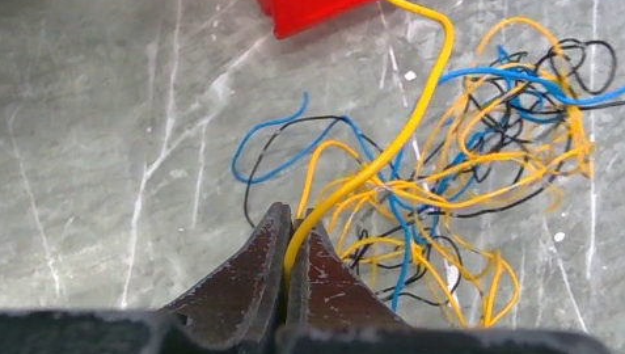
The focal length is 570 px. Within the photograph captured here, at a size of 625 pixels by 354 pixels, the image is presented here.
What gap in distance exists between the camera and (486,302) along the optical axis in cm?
34.4

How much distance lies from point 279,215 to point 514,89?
0.291 meters

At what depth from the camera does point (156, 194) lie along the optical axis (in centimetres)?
30.7

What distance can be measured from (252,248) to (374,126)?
0.246 m

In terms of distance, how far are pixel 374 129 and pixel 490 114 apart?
0.274 feet

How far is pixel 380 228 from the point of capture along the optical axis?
0.335 metres

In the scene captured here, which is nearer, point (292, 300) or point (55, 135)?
point (292, 300)

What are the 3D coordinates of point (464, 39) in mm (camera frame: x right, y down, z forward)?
(103, -93, 377)

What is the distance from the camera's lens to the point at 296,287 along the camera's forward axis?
0.093m

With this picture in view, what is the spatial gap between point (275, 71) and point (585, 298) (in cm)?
24.4

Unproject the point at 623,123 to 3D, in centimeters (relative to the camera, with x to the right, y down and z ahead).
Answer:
(22.3, -3.8, 39.8)

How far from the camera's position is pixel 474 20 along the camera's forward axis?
1.256ft

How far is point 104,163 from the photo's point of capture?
11.91 inches

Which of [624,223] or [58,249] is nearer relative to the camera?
[58,249]

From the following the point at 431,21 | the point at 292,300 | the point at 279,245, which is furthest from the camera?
the point at 431,21

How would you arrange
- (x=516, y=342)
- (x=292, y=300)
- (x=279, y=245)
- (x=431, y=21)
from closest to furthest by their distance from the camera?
(x=516, y=342) → (x=292, y=300) → (x=279, y=245) → (x=431, y=21)

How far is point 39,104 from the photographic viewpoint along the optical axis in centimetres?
30.0

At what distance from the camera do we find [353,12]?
35.9 centimetres

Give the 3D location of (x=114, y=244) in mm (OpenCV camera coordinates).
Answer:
(-103, 35, 297)

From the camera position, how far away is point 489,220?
0.355 meters

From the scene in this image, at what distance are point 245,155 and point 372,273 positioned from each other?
100 mm

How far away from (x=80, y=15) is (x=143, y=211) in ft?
0.383

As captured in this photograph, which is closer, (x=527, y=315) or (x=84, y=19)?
(x=84, y=19)
